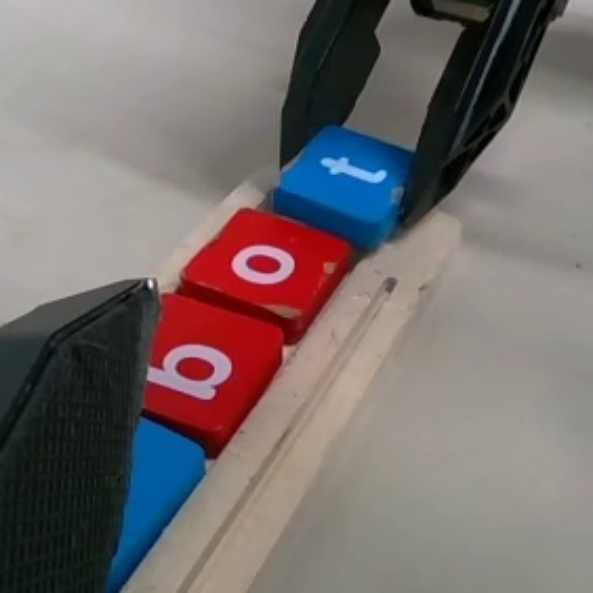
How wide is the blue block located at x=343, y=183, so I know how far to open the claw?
3.0 cm

